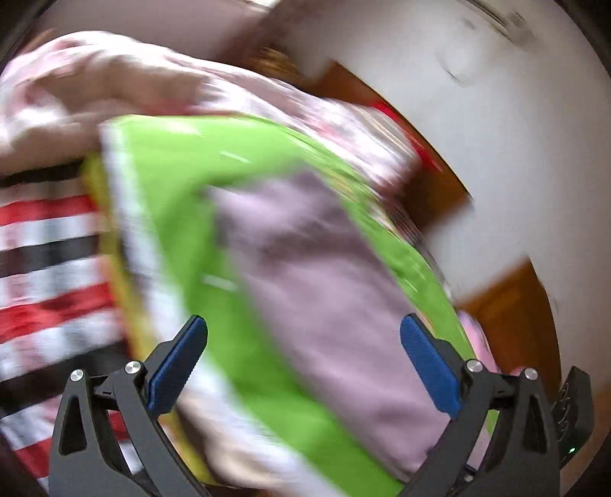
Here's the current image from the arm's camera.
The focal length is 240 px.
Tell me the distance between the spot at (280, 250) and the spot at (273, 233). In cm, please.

My estimate is 1.7cm.

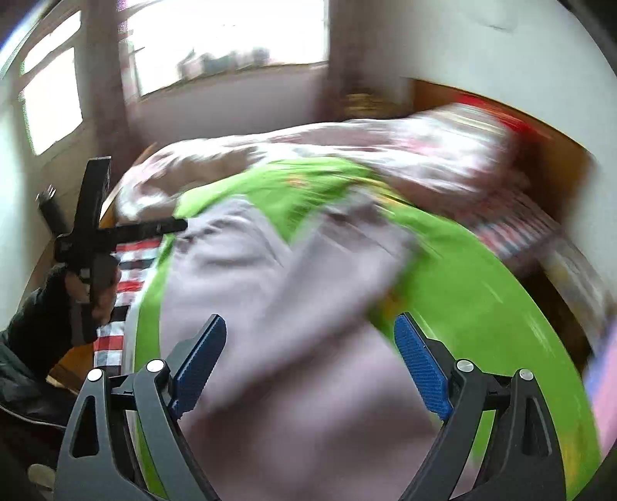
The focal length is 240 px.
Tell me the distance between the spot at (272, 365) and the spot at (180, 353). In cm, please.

My estimate is 14.8cm.

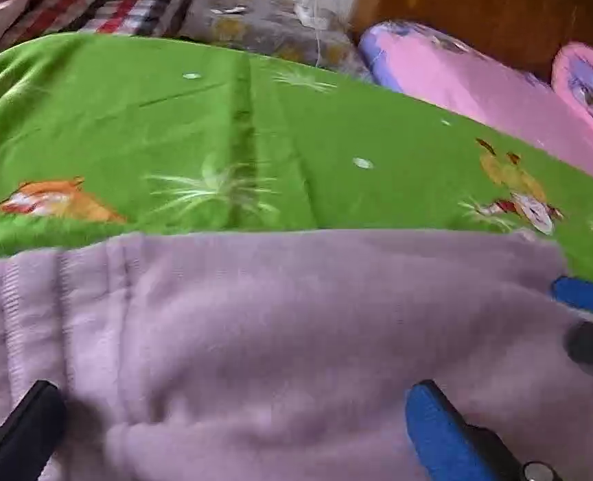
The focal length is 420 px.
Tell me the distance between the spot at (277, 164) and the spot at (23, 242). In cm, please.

My estimate is 16.0cm.

